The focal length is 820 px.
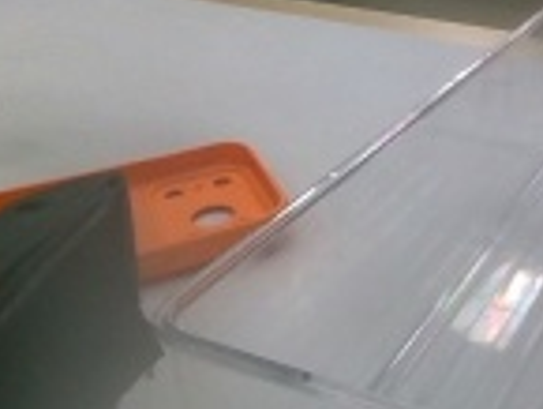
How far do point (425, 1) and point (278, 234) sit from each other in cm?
163.5

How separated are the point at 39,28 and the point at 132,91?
0.512ft

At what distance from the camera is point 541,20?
0.988 feet

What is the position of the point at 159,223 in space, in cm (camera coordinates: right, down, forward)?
(-4.2, 0.7, 33.8)

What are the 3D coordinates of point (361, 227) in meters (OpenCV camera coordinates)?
(0.024, 0.006, 0.213)

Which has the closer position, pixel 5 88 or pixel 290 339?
pixel 290 339

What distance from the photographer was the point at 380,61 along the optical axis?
48.7 cm

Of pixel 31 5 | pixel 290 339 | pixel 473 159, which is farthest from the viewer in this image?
pixel 31 5

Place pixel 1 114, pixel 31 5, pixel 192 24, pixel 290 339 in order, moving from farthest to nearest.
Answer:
pixel 31 5, pixel 192 24, pixel 1 114, pixel 290 339

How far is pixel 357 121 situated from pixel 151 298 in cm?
15.9

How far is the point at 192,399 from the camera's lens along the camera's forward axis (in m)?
0.16

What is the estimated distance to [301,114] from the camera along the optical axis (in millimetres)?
428

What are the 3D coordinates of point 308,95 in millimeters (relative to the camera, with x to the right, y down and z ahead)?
(22, -60, 451)

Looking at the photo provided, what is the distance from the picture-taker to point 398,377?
24.3 centimetres

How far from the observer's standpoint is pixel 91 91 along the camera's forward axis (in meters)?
0.48

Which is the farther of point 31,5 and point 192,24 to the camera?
point 31,5

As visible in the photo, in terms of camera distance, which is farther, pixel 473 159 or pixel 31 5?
pixel 31 5

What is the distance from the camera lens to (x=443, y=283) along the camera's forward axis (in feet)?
0.90

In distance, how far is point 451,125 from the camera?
247mm

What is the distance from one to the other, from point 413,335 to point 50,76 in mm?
322

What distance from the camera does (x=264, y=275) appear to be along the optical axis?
180 millimetres

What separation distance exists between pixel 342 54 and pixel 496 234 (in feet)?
0.76

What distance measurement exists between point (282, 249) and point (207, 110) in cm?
26.7
